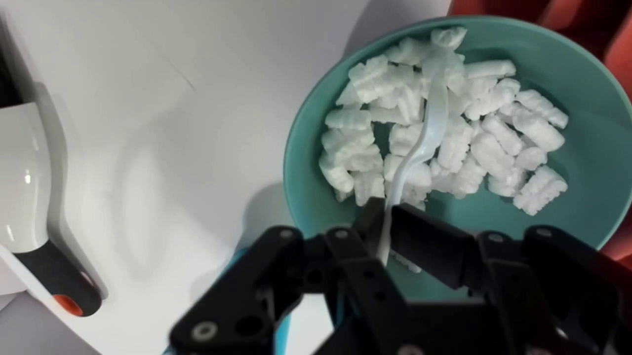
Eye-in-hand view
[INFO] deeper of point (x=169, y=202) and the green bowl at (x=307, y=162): point (x=169, y=202)
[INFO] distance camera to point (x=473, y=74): 8 in
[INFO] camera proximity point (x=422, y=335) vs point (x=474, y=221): point (x=422, y=335)
